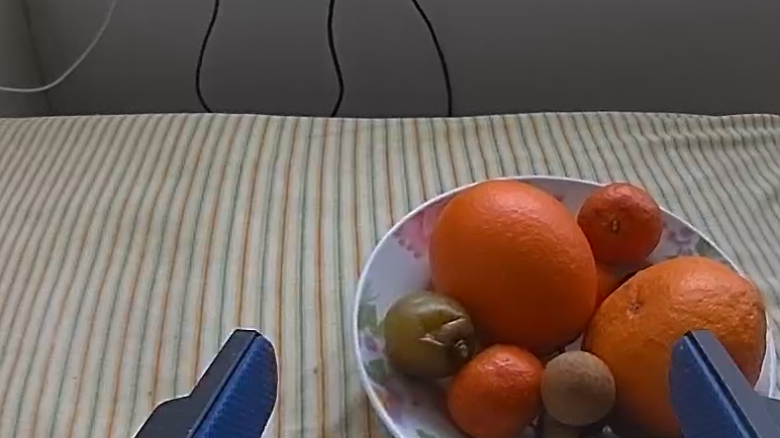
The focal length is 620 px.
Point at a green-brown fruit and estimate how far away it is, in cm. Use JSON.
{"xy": [425, 332], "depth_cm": 21.4}
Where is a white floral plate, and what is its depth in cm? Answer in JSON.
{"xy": [385, 391], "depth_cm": 21.1}
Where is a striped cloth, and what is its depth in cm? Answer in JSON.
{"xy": [82, 269], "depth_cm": 26.9}
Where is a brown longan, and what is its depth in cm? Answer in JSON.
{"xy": [577, 388], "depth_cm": 19.7}
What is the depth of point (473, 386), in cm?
20.6
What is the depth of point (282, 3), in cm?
49.1
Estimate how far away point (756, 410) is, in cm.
8.3
